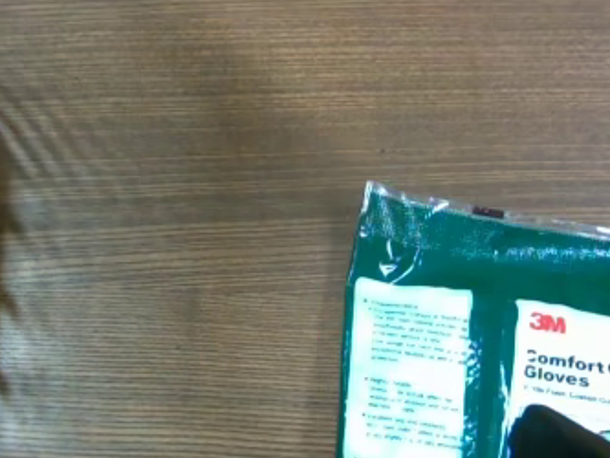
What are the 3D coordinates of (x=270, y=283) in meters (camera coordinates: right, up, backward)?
(-0.017, -0.025, -0.282)

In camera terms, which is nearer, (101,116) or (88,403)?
(88,403)

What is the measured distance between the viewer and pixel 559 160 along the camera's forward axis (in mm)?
324

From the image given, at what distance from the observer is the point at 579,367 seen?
0.919ft

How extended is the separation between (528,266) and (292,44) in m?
0.160

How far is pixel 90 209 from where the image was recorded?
10.92 inches

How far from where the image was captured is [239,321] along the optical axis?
0.275m

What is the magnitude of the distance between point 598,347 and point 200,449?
0.180 m

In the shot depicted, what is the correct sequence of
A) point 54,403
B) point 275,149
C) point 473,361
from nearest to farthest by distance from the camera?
point 54,403 → point 473,361 → point 275,149

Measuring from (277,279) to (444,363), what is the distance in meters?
0.081

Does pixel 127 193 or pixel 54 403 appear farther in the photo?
pixel 127 193

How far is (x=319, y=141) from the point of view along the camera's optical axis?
306 mm

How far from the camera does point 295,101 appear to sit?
31.0cm

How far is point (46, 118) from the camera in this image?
28.6 cm

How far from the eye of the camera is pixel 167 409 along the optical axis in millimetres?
259

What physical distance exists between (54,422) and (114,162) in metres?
0.126

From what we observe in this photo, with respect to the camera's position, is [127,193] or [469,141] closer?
[127,193]

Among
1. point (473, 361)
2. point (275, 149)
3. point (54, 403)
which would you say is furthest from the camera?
point (275, 149)

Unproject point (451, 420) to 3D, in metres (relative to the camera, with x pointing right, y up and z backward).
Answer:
(0.060, -0.081, -0.264)

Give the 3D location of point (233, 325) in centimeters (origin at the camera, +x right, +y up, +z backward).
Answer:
(-3.4, -4.4, -27.4)

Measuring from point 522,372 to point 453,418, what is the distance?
0.037 m

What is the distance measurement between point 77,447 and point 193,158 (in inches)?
5.74

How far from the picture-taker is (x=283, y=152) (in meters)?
0.301
